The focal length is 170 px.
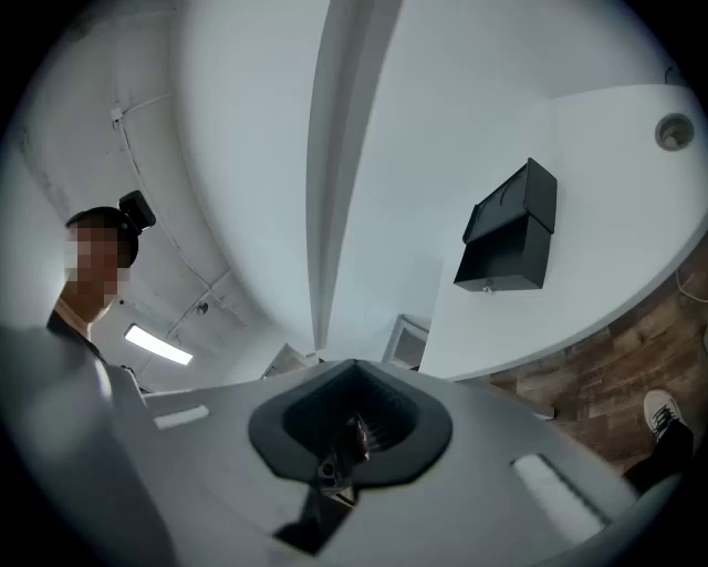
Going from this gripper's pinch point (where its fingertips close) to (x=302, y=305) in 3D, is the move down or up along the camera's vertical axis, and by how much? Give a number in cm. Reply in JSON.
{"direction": "down", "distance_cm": 17.3}

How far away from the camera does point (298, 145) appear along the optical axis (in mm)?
525

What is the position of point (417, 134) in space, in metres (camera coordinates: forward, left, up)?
(0.465, -0.217, 0.525)

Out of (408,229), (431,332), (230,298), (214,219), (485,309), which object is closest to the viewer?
(485,309)

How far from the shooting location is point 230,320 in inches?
97.56

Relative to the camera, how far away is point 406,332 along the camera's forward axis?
1156mm

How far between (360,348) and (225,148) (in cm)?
229.6

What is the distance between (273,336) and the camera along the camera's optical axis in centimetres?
284.4

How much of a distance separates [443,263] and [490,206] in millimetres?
443

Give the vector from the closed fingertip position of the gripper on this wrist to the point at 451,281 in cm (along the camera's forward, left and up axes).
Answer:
(49.1, -37.6, 5.1)

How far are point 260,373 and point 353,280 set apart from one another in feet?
8.827

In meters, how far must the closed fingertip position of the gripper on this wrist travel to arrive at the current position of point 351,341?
2.043

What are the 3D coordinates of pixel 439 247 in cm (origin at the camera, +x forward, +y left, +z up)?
(72.2, -38.5, 15.7)

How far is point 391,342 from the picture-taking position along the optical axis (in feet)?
3.588

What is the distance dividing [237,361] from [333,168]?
3.396 meters

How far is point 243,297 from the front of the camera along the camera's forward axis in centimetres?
250.8

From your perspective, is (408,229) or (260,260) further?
(260,260)

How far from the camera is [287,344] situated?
285.2cm

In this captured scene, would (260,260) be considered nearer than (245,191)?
No

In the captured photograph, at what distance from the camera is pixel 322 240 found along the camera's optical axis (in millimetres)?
1064

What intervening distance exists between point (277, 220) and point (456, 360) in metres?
1.048

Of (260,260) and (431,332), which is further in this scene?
(260,260)

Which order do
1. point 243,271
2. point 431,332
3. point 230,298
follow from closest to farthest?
point 431,332, point 243,271, point 230,298

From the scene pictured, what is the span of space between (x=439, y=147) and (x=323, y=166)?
495mm

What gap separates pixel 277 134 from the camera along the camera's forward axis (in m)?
0.521

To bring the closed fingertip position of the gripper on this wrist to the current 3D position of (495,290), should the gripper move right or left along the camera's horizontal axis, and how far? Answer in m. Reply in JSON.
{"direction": "right", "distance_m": 0.317}

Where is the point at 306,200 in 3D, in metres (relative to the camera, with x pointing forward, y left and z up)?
(0.701, 0.227, 0.365)
